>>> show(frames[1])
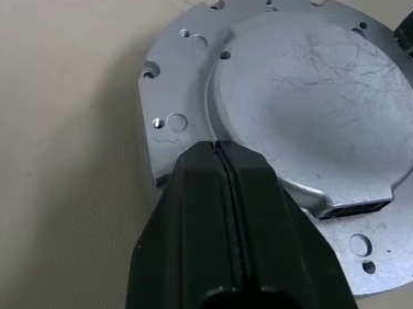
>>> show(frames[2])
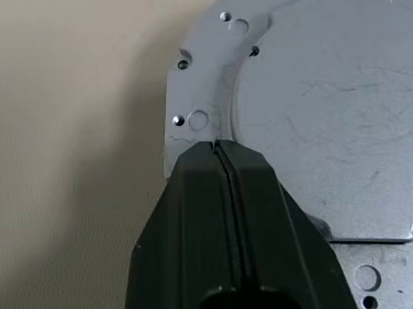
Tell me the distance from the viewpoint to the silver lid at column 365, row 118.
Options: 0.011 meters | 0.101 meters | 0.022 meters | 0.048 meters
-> 0.101 meters
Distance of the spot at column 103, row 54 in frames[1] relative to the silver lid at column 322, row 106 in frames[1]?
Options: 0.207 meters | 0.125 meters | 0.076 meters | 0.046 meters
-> 0.076 meters
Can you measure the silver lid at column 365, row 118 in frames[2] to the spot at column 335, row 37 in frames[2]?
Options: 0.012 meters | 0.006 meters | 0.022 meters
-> 0.022 meters
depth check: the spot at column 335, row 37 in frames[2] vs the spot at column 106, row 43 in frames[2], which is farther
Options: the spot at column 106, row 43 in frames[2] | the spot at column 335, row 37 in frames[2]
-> the spot at column 106, row 43 in frames[2]
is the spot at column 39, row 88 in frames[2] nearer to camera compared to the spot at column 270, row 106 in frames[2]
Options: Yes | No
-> No
